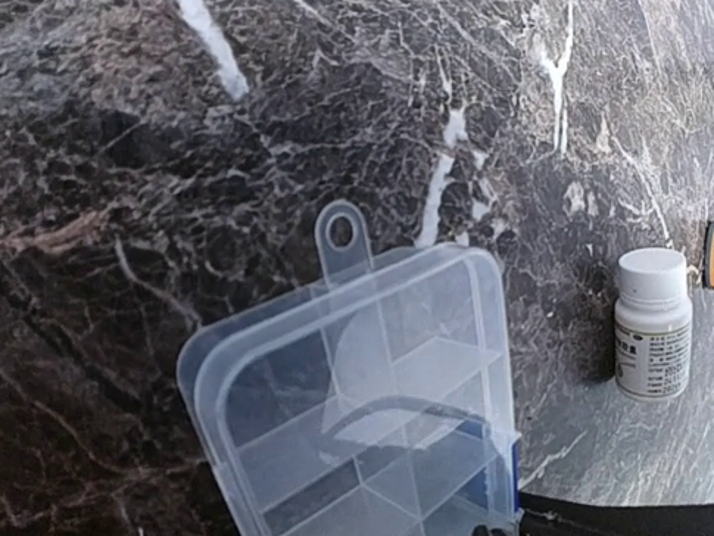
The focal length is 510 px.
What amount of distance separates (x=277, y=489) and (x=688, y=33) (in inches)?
14.18

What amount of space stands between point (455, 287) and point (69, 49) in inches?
3.86

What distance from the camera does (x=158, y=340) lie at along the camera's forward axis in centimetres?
8.0

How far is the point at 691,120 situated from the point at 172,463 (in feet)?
1.10

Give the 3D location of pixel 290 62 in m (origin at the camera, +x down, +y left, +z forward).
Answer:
(-0.039, 0.013, 0.091)

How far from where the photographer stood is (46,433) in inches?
2.66

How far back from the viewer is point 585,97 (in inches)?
6.52

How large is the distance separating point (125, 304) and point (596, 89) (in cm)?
17.8

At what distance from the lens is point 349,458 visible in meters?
0.11

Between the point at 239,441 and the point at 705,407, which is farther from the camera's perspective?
the point at 705,407

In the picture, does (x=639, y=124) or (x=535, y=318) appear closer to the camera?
(x=535, y=318)

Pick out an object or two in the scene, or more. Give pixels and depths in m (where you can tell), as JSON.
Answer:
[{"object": "clear organizer box", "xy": [367, 421]}, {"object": "white pill bottle", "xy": [654, 323], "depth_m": 0.170}]

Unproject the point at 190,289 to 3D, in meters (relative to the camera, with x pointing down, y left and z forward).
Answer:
(0.003, 0.028, 0.083)

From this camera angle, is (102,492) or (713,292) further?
(713,292)

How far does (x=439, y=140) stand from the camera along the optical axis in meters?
0.12

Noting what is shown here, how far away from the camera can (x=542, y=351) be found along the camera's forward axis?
157mm

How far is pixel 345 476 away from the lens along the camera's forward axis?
10.9 cm

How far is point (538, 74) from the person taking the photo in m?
0.14
